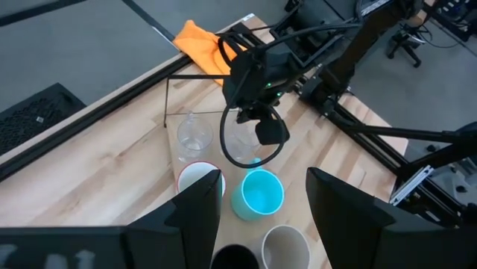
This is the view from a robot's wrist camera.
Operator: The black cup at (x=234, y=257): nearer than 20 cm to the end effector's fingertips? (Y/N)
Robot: N
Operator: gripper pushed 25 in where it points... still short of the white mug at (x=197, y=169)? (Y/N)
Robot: N
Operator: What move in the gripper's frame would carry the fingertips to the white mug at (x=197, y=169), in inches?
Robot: The gripper should go 3.4 in to the left, 5.6 in down and 11.1 in forward.
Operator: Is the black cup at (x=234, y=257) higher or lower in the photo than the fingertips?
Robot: In the photo, the black cup at (x=234, y=257) appears lower than the fingertips.
